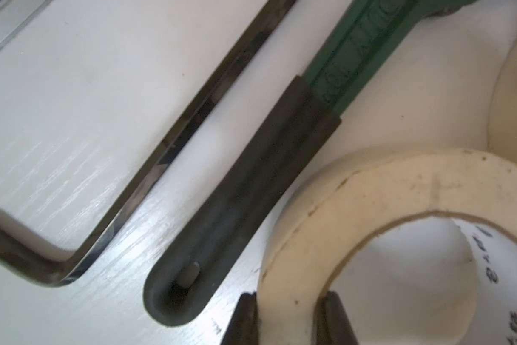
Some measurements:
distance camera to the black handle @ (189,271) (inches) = 5
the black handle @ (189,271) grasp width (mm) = 22
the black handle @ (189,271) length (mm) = 104
